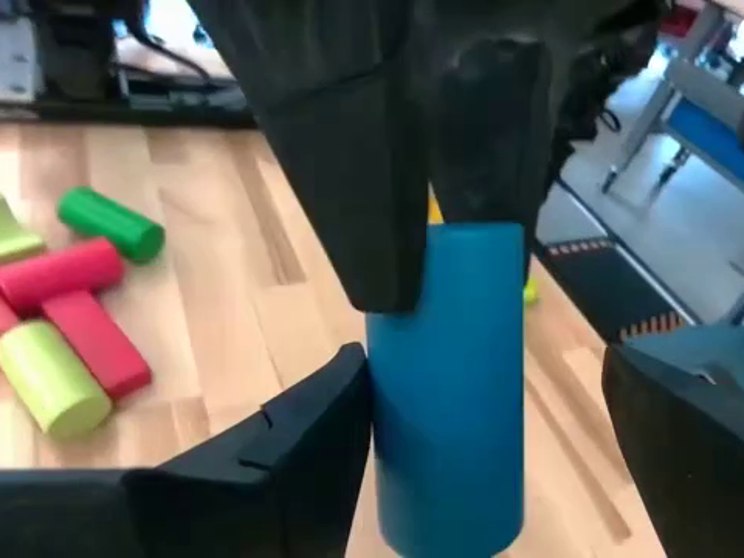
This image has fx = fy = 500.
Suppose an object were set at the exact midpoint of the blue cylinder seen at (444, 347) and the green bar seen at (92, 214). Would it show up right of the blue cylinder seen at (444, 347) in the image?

no

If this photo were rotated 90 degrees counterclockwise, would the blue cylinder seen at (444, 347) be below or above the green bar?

above

